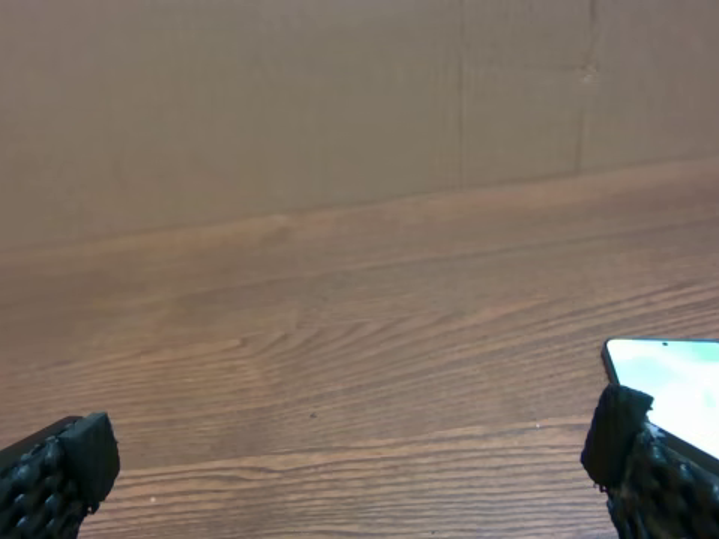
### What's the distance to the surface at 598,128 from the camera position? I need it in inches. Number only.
23.4

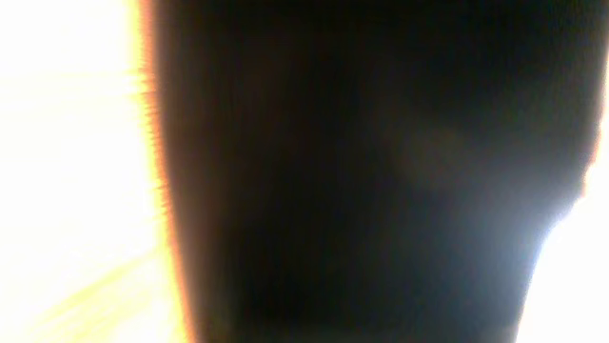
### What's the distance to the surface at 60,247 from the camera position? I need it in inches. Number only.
9.2

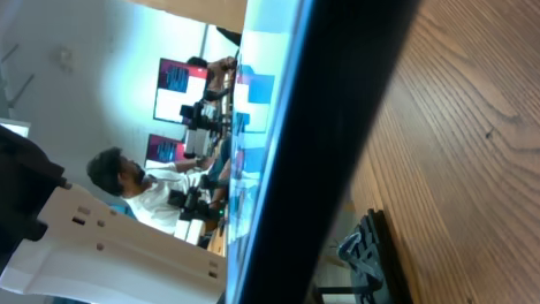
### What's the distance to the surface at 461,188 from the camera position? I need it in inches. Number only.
13.9

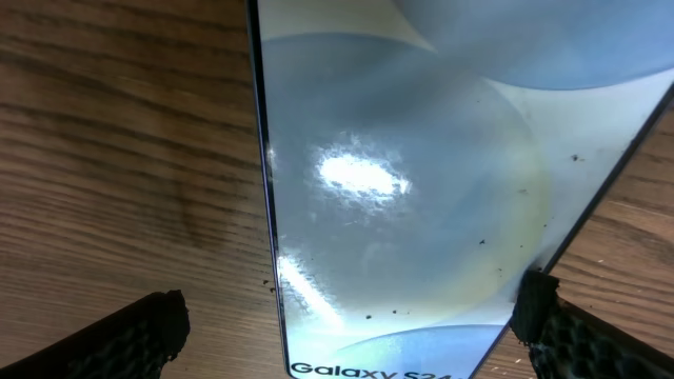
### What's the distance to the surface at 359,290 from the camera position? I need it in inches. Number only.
4.4

